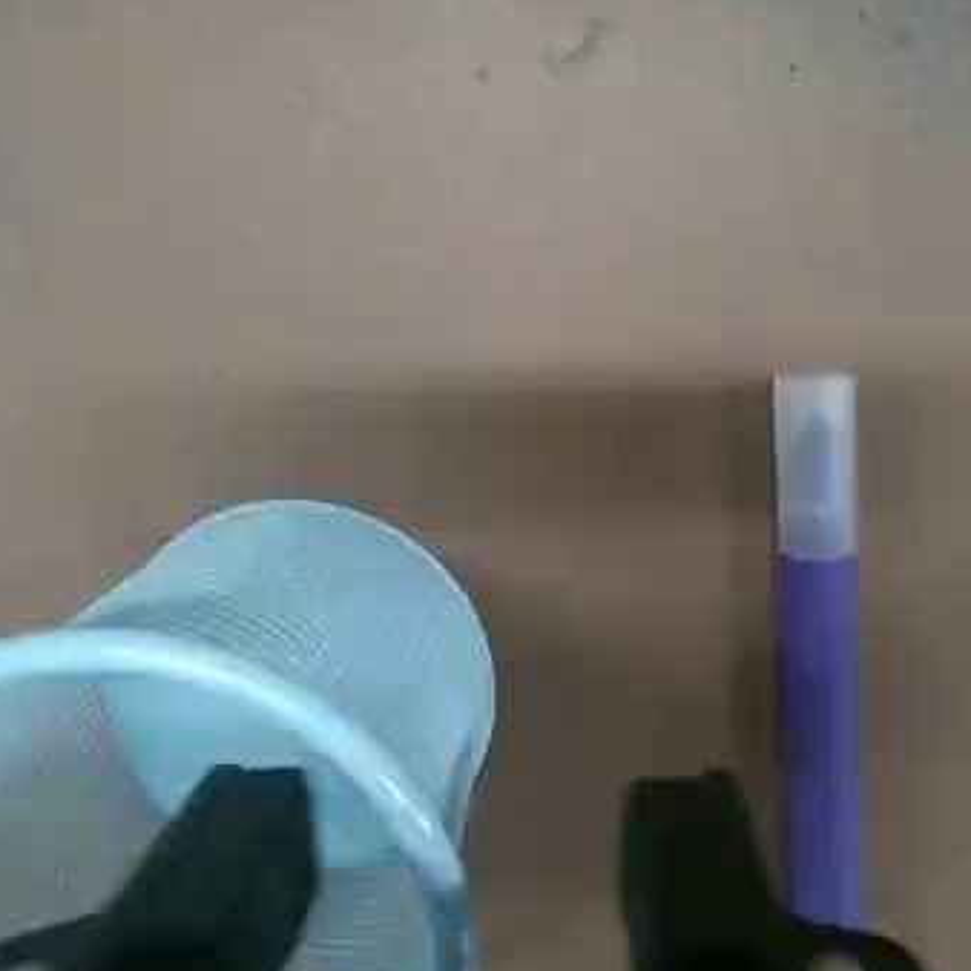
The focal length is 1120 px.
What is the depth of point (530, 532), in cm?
22.7
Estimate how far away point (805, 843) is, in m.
0.231
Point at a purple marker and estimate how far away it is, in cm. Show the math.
Pixel: (817, 685)
Endpoints: (776, 652), (859, 650)
Size in the image = sqrt((859 - 776)^2 + (652 - 650)^2) = 83 px
Physical size ≈ 1.6 cm
Distance from the camera = focal length * physical size / size in the image = 1120 * 1.6 / 83 = 21.6 cm
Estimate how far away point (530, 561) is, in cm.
22.8
